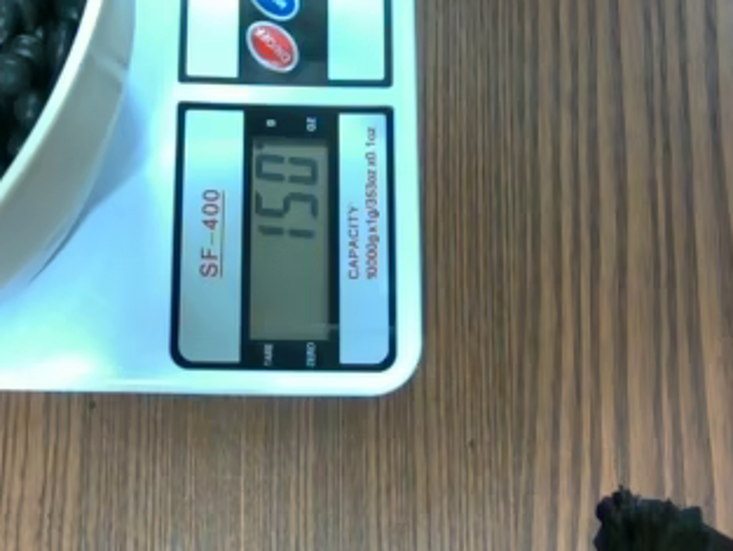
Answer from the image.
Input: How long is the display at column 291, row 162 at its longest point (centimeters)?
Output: 5.1cm.
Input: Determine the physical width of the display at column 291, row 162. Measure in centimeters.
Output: 1.9cm.
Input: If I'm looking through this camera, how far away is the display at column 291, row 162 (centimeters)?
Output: 19.5cm.
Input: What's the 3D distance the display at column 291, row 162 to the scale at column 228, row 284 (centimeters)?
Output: 3.5cm.
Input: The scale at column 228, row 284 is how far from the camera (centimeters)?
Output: 19.0cm.
